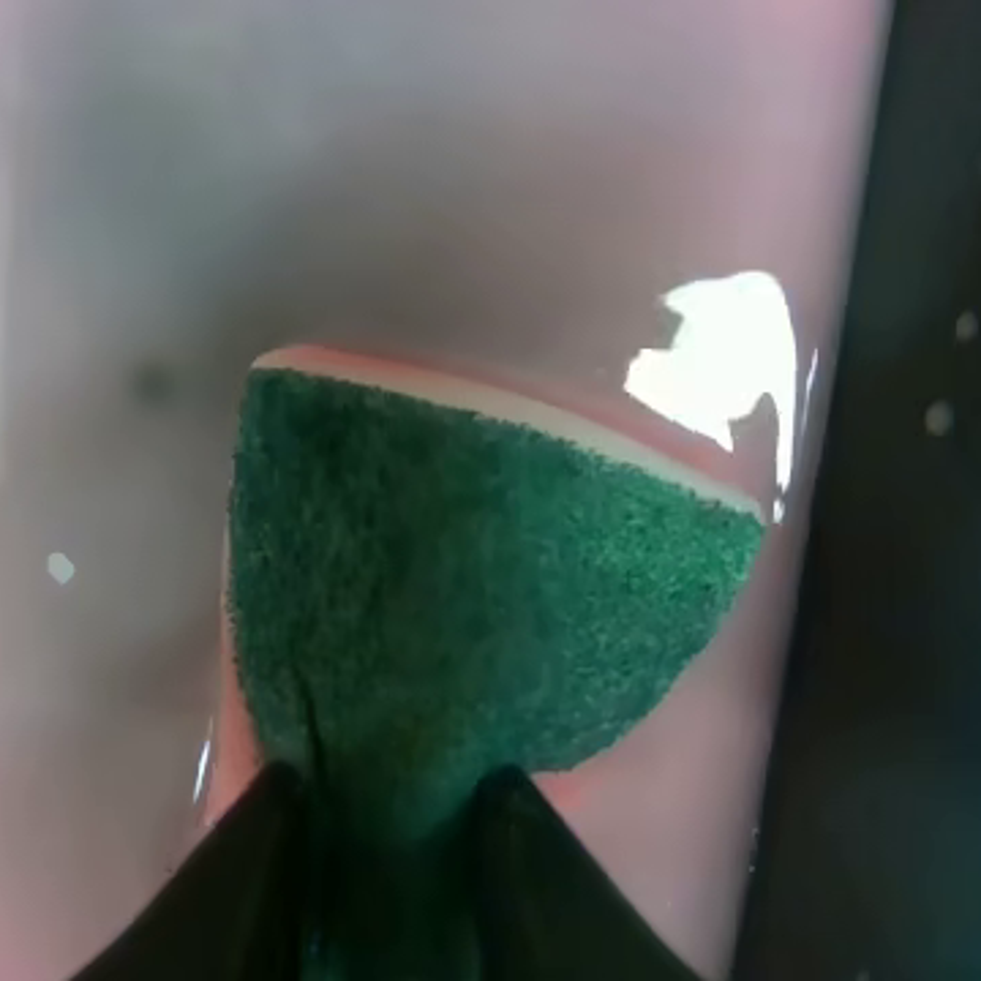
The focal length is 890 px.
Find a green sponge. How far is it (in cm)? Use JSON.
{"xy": [489, 570], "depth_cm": 8.4}
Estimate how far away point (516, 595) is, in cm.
8.4
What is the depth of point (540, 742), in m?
0.087
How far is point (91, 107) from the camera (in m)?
0.114
